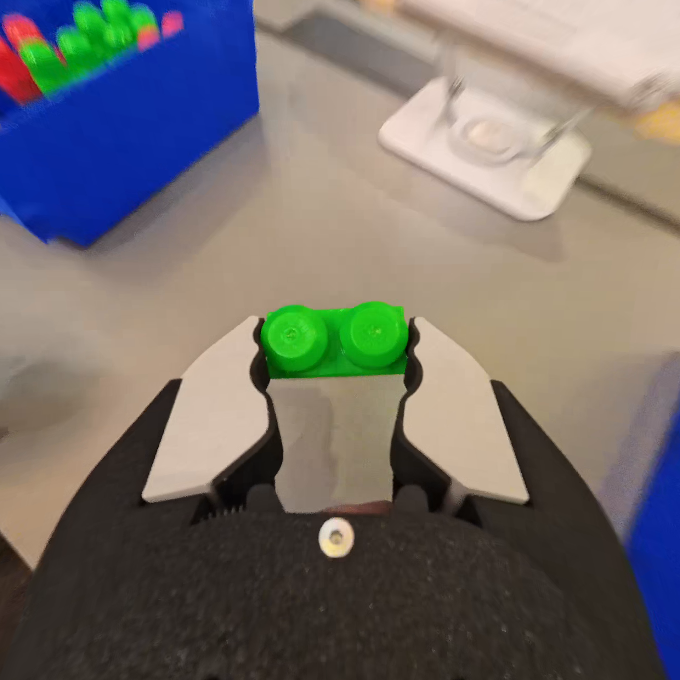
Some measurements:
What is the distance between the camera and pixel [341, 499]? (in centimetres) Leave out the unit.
20.5

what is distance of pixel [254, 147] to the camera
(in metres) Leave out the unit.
0.339

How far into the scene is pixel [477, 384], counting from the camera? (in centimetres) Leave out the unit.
8.8

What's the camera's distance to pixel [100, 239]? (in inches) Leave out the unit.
11.0

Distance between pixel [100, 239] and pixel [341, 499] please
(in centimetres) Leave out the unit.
32.6

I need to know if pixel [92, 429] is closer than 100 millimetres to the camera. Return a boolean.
false

